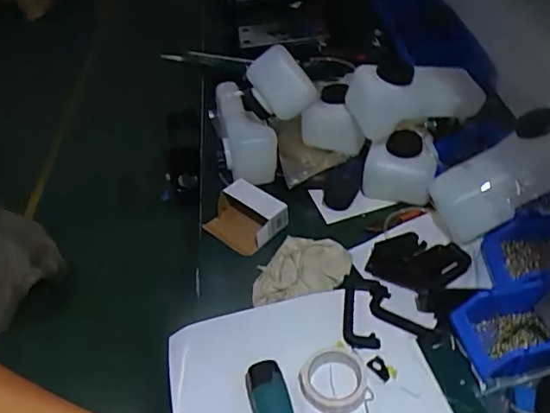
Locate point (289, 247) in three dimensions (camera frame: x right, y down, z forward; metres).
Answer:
(0.027, 0.075, 0.963)

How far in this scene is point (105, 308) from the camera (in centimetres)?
181.6

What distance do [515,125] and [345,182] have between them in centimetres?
33.0

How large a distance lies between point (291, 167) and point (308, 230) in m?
0.130

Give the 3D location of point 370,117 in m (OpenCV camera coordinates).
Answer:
(0.191, -0.177, 1.054)

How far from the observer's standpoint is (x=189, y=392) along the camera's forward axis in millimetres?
870

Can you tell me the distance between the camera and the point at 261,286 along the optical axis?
3.048 feet

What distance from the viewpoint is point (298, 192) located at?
3.510ft

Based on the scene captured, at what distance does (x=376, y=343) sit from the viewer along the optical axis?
83.6 centimetres

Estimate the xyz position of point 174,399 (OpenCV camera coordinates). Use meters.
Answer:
(-0.165, 0.318, 0.867)

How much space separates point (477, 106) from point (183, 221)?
4.230 feet

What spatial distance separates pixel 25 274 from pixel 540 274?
160.0 cm

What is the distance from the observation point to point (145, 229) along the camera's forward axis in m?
2.248

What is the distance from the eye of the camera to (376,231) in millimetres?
986

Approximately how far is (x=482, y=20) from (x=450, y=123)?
331 millimetres

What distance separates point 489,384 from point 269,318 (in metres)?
0.348

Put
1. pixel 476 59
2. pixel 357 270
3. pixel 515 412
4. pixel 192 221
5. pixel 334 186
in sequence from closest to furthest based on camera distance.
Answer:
pixel 515 412 < pixel 357 270 < pixel 334 186 < pixel 476 59 < pixel 192 221

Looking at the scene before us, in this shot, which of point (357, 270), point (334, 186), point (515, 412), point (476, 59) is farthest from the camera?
point (476, 59)

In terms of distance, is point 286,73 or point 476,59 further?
point 476,59

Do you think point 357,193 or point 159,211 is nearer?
point 357,193

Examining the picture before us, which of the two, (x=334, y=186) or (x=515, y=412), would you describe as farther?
(x=334, y=186)

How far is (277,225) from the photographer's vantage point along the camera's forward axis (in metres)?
1.021

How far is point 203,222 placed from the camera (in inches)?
41.20
